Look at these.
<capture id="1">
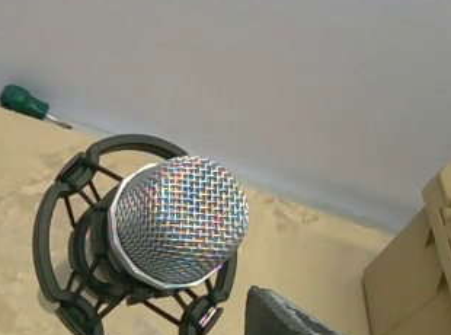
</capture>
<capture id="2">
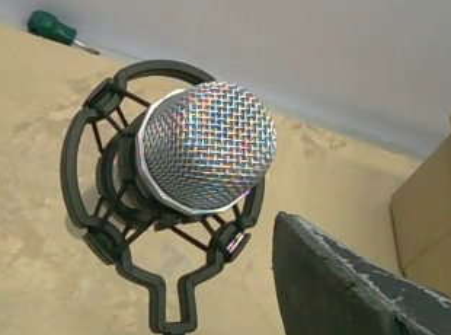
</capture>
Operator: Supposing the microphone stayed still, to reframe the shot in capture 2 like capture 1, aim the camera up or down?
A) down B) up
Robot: B) up
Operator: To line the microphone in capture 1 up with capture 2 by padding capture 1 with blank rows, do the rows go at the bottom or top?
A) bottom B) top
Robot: A) bottom
